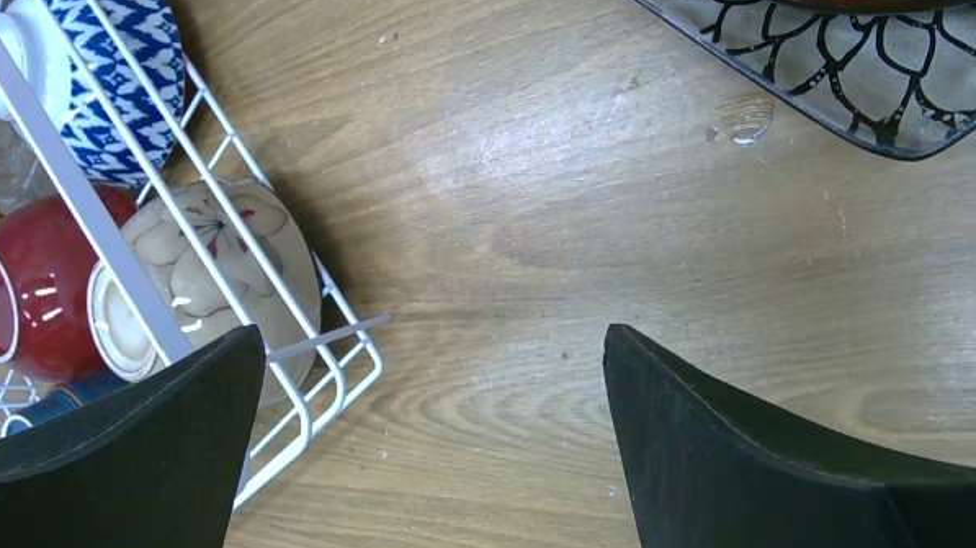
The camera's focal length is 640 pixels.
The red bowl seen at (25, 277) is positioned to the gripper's left.
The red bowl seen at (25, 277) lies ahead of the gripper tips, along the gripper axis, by 0.11 m.
